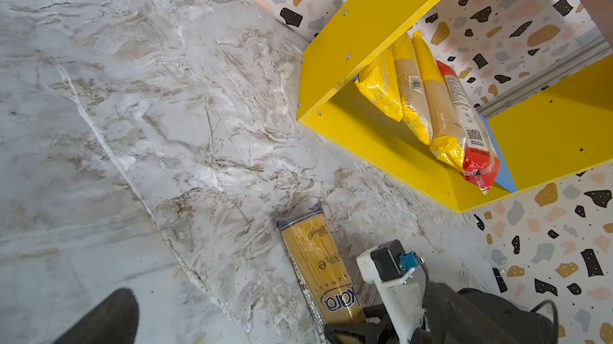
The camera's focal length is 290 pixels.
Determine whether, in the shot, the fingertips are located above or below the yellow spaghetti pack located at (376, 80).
In the shot, the fingertips are below the yellow spaghetti pack located at (376, 80).
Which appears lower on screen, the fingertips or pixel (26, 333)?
Pixel (26, 333) is lower in the camera image.
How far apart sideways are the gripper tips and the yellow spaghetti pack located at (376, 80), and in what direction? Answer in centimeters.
Something like 13.7 cm right.
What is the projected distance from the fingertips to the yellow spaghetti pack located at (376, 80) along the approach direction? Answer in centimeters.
About 34.3 cm, forward only.
